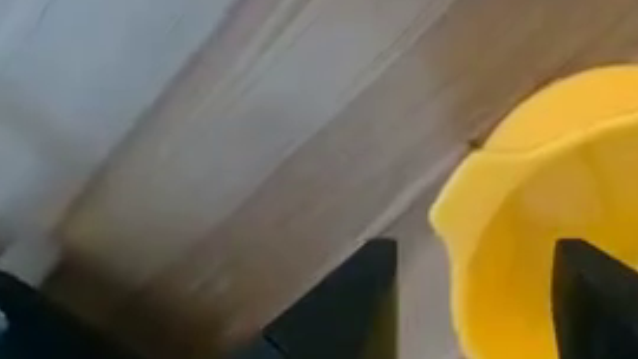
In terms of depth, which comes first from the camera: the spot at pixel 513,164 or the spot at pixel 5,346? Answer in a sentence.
Of the spot at pixel 513,164 and the spot at pixel 5,346, the one in front from the camera's view is the spot at pixel 513,164.
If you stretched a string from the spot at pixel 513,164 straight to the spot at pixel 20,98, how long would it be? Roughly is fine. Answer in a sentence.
A straight line from the spot at pixel 513,164 to the spot at pixel 20,98 would be 112 mm long.
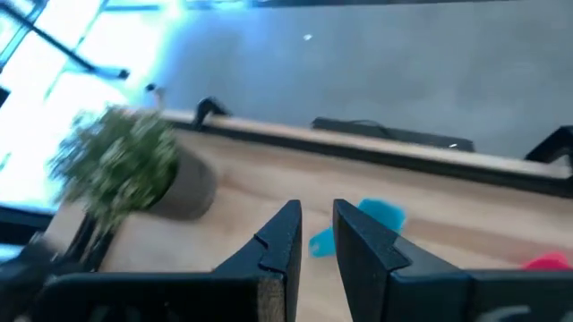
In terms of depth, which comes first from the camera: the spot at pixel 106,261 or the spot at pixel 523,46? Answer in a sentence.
Of the spot at pixel 106,261 and the spot at pixel 523,46, the one in front from the camera's view is the spot at pixel 106,261.
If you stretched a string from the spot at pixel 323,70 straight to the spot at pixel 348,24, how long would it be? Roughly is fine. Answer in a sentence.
A straight line from the spot at pixel 323,70 to the spot at pixel 348,24 would be 344 mm long.
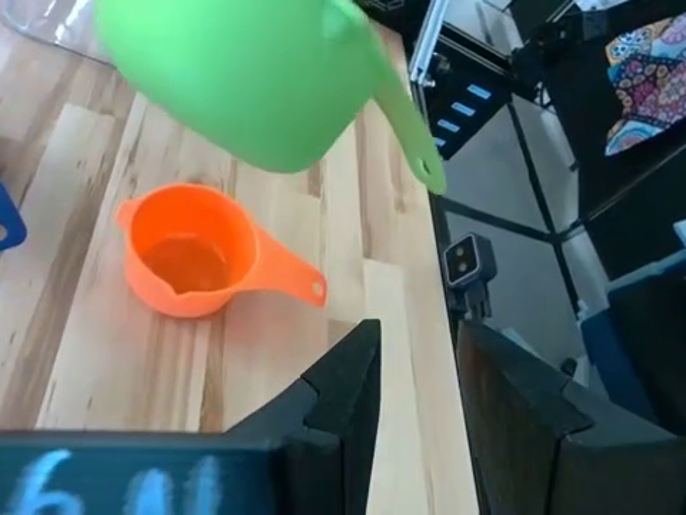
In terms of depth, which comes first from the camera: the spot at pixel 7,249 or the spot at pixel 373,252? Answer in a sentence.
Of the spot at pixel 7,249 and the spot at pixel 373,252, the one in front from the camera's view is the spot at pixel 7,249.
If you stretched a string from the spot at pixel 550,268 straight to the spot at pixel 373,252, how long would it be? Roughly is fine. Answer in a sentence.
A straight line from the spot at pixel 550,268 to the spot at pixel 373,252 would be 1932 mm long.
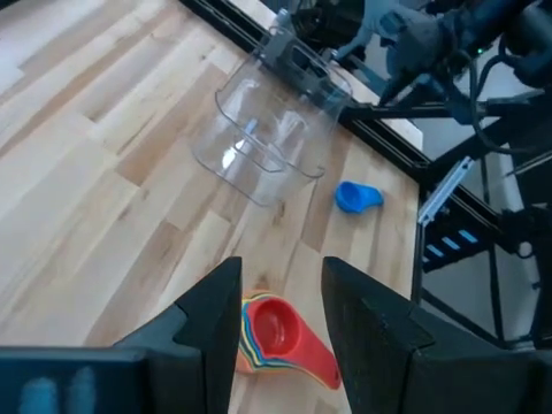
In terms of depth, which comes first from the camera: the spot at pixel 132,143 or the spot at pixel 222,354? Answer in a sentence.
Of the spot at pixel 132,143 and the spot at pixel 222,354, the one in front from the camera's view is the spot at pixel 222,354.
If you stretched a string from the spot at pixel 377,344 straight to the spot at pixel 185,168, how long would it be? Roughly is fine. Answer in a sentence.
A straight line from the spot at pixel 377,344 to the spot at pixel 185,168 would be 461 mm long.
